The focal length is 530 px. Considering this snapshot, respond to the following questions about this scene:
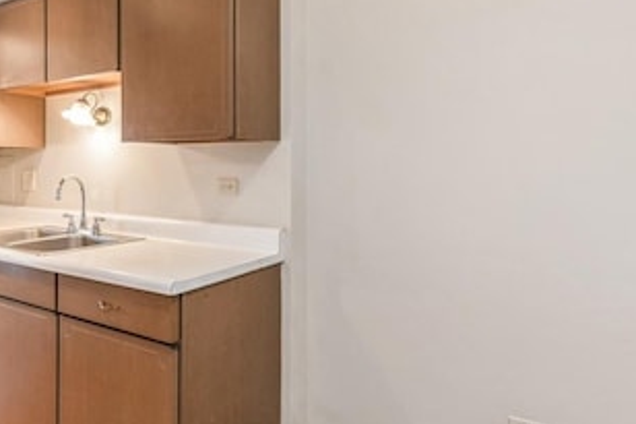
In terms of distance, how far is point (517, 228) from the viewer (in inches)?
75.7

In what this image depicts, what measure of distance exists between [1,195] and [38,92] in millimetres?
875

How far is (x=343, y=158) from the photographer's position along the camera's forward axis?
2192 millimetres

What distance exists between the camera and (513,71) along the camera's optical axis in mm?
1867

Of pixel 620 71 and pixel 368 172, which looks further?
pixel 368 172

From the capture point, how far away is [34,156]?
121 inches

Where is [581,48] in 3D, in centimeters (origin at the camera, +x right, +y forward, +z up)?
(83, 176, 53)

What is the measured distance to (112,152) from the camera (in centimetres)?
271

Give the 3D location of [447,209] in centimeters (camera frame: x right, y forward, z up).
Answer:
(46, 203, 2)

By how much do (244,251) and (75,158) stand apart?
133 cm

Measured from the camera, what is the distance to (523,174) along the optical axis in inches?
74.5

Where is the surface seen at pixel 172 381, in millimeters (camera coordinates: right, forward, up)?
(-468, 1701, -520)

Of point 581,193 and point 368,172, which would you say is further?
point 368,172

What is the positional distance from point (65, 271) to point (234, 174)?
0.80 m

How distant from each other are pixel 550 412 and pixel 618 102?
1030 millimetres

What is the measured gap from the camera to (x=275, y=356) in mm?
2237

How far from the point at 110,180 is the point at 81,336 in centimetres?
106

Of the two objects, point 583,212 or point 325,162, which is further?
point 325,162

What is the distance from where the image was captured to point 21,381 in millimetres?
2118

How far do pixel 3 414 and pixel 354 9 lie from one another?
2224mm

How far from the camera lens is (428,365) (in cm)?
212
